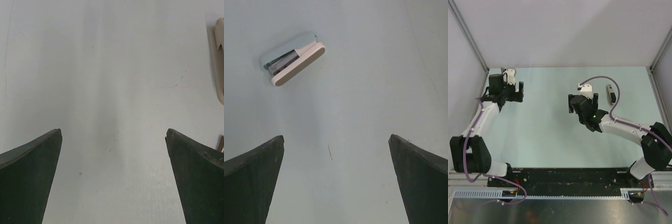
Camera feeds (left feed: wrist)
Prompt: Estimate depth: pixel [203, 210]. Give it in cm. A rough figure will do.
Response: Approximately 9 cm.

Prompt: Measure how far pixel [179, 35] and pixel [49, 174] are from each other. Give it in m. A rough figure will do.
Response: Roughly 0.33 m.

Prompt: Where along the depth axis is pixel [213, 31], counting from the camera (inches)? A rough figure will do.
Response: Roughly 13 in from the viewpoint.

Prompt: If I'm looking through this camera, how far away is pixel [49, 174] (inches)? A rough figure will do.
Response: The depth is 5 in.

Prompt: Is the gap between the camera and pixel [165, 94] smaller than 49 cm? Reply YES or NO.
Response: YES

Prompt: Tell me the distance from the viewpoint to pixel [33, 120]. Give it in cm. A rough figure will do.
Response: Its depth is about 29 cm.

